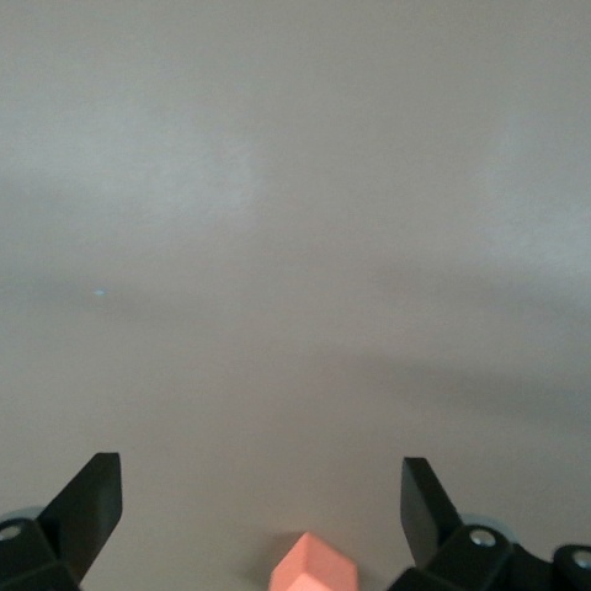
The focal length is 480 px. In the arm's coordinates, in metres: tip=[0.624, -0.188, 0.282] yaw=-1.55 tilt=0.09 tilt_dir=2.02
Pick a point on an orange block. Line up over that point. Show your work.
Orange block: pixel (312, 568)
Spot straight below the gripper: (306, 328)
Offset right in the image ≈ 0.004 m
Offset up in the image ≈ -0.216 m
Image right, in the arm's axes = (cos(yaw), sin(yaw)) = (cos(-1.55), sin(-1.55)) = (0.021, -1.000)
Image up, in the arm's axes = (-sin(yaw), cos(yaw)) = (1.000, 0.021)
Move = offset right * image right + offset up * image up = 0.004 * (0.021, -1.000) + (-0.216) * (1.000, 0.021) = (-0.216, -0.009) m
Target = tip + move = (0.624, -0.188) + (-0.216, -0.009) = (0.408, -0.197) m
Length of the move = sqrt((-0.216)^2 + (-0.009)^2) = 0.216 m
Lined up before moving (within 0.02 m)? 0.216 >= 0.02, so no
